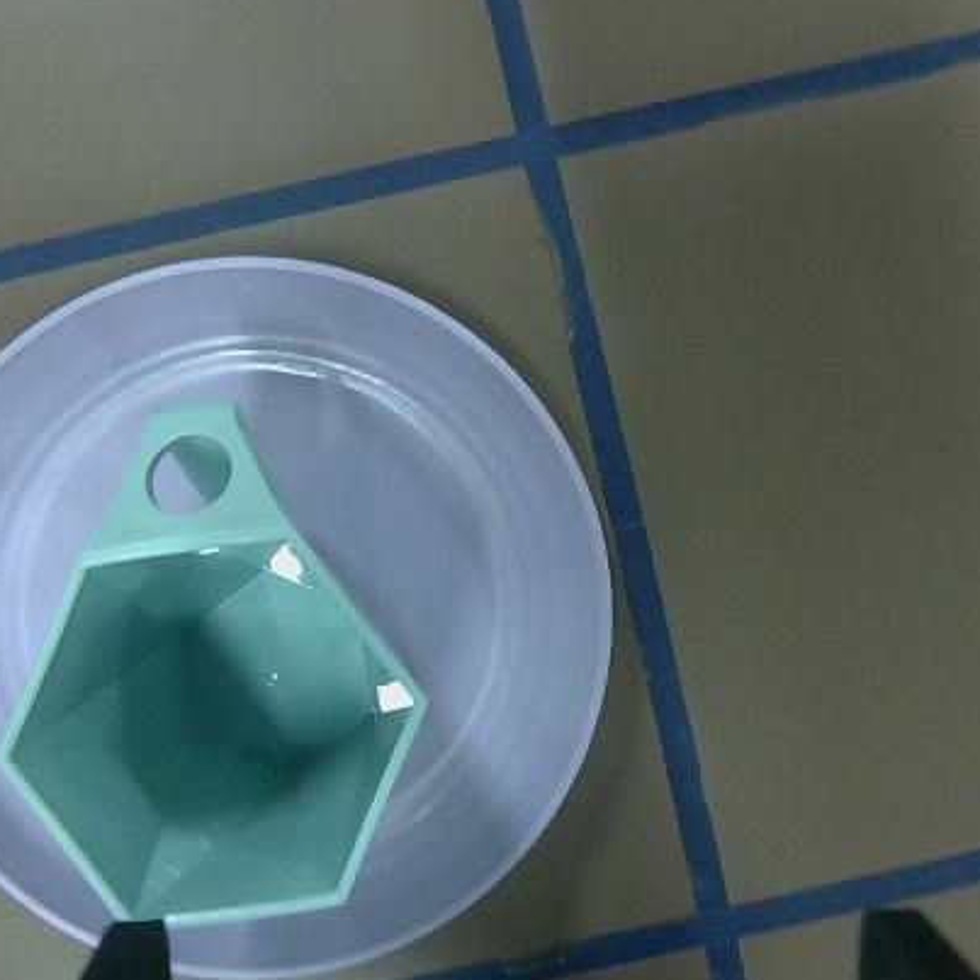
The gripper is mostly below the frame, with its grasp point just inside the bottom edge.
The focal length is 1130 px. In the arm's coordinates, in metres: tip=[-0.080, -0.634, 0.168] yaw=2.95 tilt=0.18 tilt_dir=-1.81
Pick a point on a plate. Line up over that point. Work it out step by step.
Plate: pixel (417, 458)
Where the gripper would land: (465, 774)
Offset right in the picture ≈ -0.013 m
Offset up in the picture ≈ 0.091 m
Picture right, in the arm's axes = (cos(yaw), sin(yaw)) = (cos(2.95), sin(2.95)) = (-0.982, 0.190)
Picture up, in the arm's axes = (-sin(yaw), cos(yaw)) = (-0.190, -0.982)
Move = offset right × picture right + offset up × picture up = -0.013 × (-0.982, 0.190) + 0.091 × (-0.190, -0.982) = (-0.005, -0.092) m
New position = tip + move = (-0.080, -0.634) + (-0.005, -0.092) = (-0.085, -0.726) m
Length of the move = √((-0.005)² + (-0.092)²) = 0.092 m
Already lined up (within 0.02 m)? 0.092 ≥ 0.02, so no
